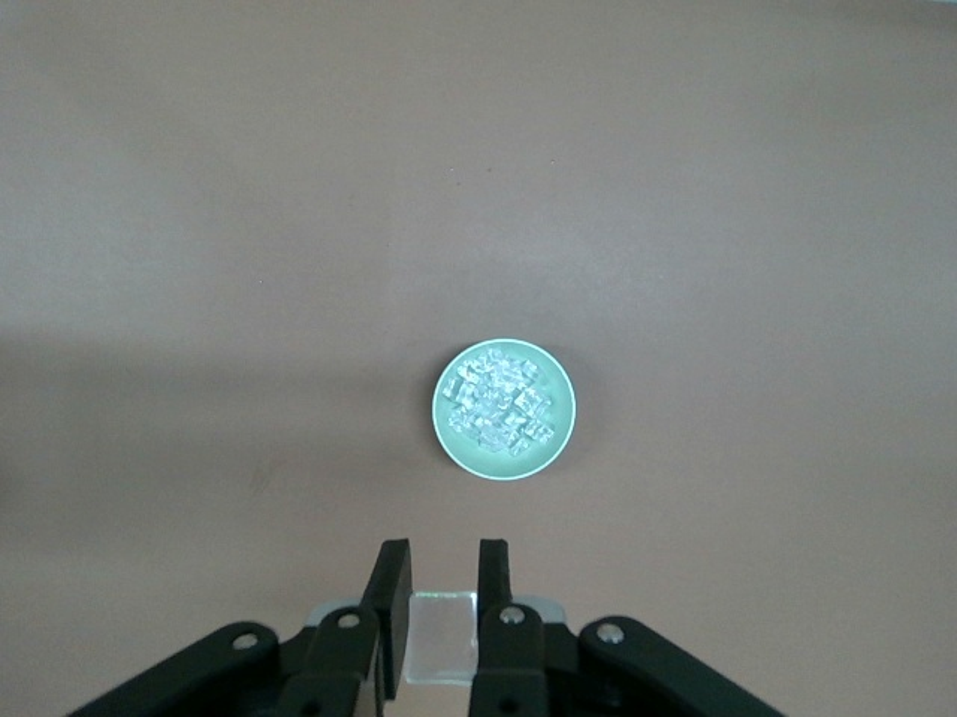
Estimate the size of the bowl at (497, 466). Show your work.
True size ≈ 13.7 cm
Edges: (503, 338), (503, 480)
Size in pixels = 480 − 338 = 142 px
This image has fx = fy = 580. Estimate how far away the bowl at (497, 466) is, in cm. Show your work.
Distance from the camera = focal length × true size ÷ size in pixels = 580 × 13.7 ÷ 142 = 56.0 cm
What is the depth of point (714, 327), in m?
0.593
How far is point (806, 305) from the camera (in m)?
0.594
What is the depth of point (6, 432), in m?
0.584
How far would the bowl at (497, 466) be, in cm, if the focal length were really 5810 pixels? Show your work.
Distance from the camera = focal length × true size ÷ size in pixels = 5810 × 13.7 ÷ 142 = 560.5 cm
